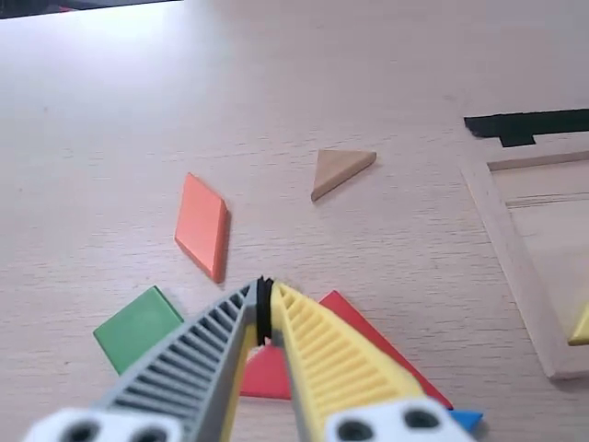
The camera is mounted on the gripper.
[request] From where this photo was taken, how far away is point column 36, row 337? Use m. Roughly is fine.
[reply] 0.21 m.
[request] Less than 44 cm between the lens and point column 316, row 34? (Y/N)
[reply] Y.
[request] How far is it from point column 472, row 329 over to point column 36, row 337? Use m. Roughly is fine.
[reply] 0.21 m.
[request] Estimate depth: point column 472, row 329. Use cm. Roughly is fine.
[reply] 19 cm.
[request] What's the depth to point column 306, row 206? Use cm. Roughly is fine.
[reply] 24 cm.
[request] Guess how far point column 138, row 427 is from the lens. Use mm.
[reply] 69 mm.
